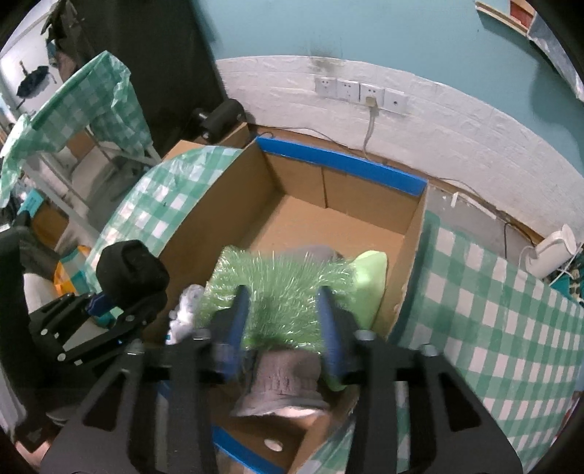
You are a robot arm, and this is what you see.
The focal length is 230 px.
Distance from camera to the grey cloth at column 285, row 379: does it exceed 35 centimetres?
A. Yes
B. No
B.

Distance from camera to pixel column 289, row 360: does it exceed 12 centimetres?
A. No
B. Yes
B.

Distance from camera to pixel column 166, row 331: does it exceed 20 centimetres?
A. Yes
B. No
A.

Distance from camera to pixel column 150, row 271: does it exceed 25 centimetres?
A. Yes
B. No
B.

